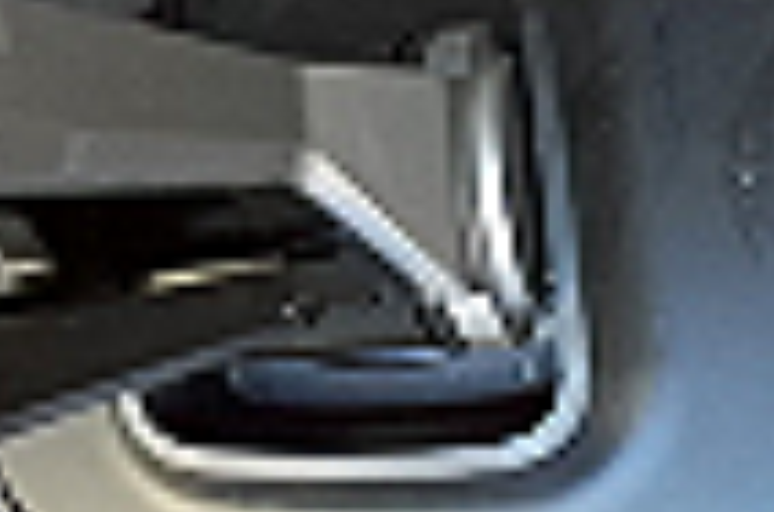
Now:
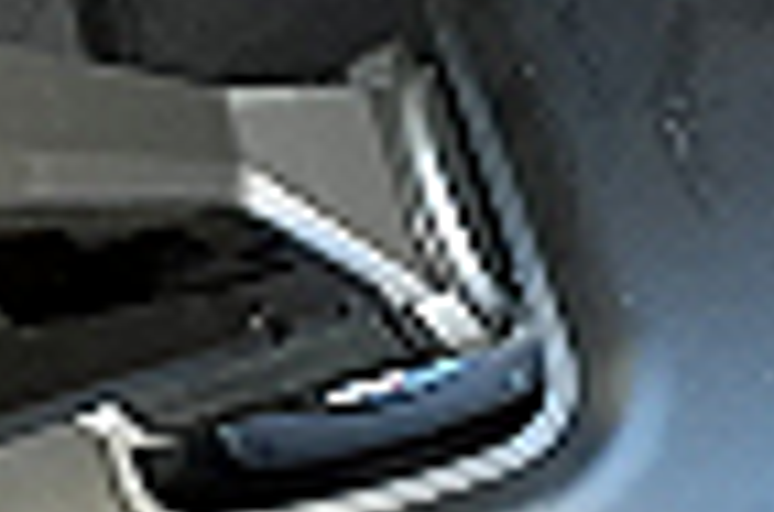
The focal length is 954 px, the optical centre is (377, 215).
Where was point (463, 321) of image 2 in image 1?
[487, 320]
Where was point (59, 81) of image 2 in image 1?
[146, 54]
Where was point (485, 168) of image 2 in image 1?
[543, 171]
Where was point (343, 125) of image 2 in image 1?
[412, 113]
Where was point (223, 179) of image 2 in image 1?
[283, 158]
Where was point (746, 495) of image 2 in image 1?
out of view
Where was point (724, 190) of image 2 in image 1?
out of view
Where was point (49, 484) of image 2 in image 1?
hidden
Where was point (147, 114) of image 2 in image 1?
[226, 94]
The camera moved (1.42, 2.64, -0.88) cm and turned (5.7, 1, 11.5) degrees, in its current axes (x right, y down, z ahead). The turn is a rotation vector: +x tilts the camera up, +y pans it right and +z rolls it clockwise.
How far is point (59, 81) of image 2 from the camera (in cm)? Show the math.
Same point in image 1: (146, 54)
Lens distortion: small
With the camera's turn undone = (146, 54) rotated by (-5.7, -1, -11.5) degrees = (113, 200)
Disparity in y = 200 - 81 = 119 px
Pixels from centre = 200 - 215 = -15 px
Depth = (focal length × move down - pixels from centre × move ahead) / disparity = (954 × 2.64 - (-15) × (-0.88)) / 119 = (2518.56 - 13.2) / 119 = 2505.36 / 119 = 21.1 cm
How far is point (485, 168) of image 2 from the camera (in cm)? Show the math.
Same point in image 1: (543, 171)
Lens distortion: small
With the camera's turn undone = (543, 171) rotated by (-5.7, -1, -11.5) degrees = (523, 235)
Disparity in y = 235 - 168 = 67 px
Pixels from centre = 235 - 215 = 20 px
Depth = (focal length × move down - pixels from centre × move ahead) / disparity = (954 × 2.64 - 20 × (-0.88)) / 67 = (2518.56 - (-17.6)) / 67 = 2536.16 / 67 = 37.9 cm
